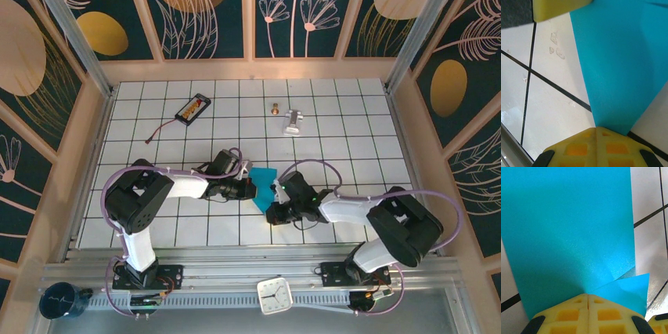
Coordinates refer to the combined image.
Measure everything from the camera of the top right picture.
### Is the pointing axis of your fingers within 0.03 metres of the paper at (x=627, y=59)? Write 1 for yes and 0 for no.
0

